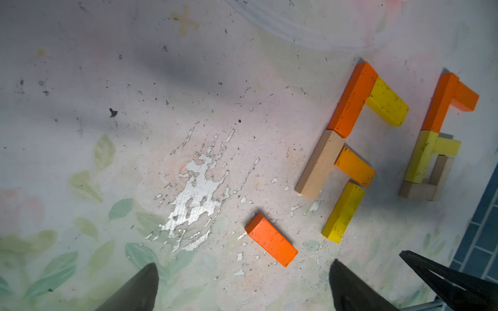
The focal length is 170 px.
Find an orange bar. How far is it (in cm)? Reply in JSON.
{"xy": [350, 163], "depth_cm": 25.0}
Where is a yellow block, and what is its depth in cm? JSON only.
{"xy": [351, 196], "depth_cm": 26.7}
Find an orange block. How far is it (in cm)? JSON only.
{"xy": [260, 229], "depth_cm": 22.0}
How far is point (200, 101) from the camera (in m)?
0.17
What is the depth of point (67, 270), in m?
0.17
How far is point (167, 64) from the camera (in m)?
0.16
